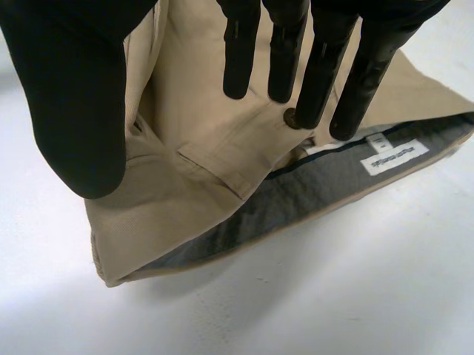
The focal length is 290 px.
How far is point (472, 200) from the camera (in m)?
0.250
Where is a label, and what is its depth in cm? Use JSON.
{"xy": [392, 157], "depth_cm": 26.1}
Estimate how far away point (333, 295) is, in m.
0.186
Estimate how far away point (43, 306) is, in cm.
16.2
